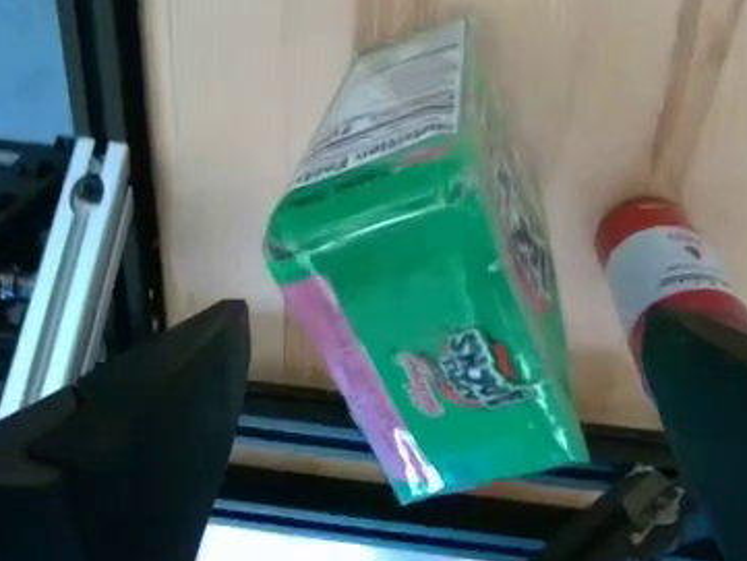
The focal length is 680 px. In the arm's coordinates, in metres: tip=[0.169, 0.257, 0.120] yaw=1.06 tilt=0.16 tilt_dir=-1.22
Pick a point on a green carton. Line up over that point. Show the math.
Green carton: pixel (404, 241)
Where the gripper would land: (455, 297)
Error right in the image ≈ -0.009 m
Error up in the image ≈ 0.010 m
Image right, in the arm's axes = (cos(yaw), sin(yaw)) = (cos(1.06), sin(1.06)) = (0.489, 0.872)
Image up, in the arm's axes = (-sin(yaw), cos(yaw)) = (-0.872, 0.489)
Move = error right · image right + error up · image up = -0.009 · (0.489, 0.872) + 0.010 · (-0.872, 0.489) = (-0.013, -0.003) m
Target = tip + move = (0.169, 0.257) + (-0.013, -0.003) = (0.156, 0.254) m
Length of the move = √((-0.013)² + (-0.003)²) = 0.013 m
Already lined up (within 0.02 m)? 0.013 < 0.02, so yes
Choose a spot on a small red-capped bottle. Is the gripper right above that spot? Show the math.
Small red-capped bottle: pixel (656, 259)
Where the gripper would land: (455, 297)
Error right in the image ≈ 0.063 m
Error up in the image ≈ -0.040 m, after correcting for the viewing angle (in raw pixels, the point is above the landing spot)
Image right, in the arm's axes = (cos(yaw), sin(yaw)) = (cos(1.06), sin(1.06)) = (0.489, 0.872)
Image up, in the arm's axes = (-sin(yaw), cos(yaw)) = (-0.872, 0.489)
Move = error right · image right + error up · image up = 0.063 · (0.489, 0.872) + (-0.040) · (-0.872, 0.489) = (0.066, 0.035) m
Target = tip + move = (0.169, 0.257) + (0.066, 0.035) = (0.235, 0.292) m
Length of the move = √(0.066² + 0.035²) = 0.075 m
Lined up (within 0.02 m)? 0.075 ≥ 0.02, so no
